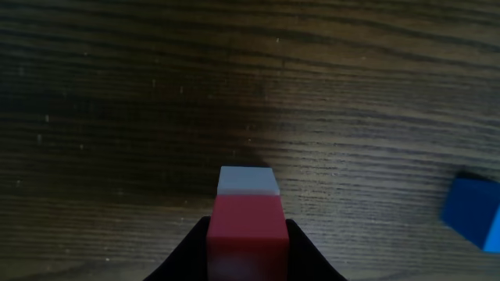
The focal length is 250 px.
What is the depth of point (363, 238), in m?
0.141
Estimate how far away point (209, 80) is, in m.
0.119
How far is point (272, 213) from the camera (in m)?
0.090
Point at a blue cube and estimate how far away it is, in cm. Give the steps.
Pixel: (471, 213)
Endpoints: (471, 179), (471, 240)
Span in the image = 240 - 179 = 61 px
Actual span ≈ 3.0 cm
Distance from the camera = focal length × actual span / span in the image = 250 × 3.0 / 61 = 12.3 cm
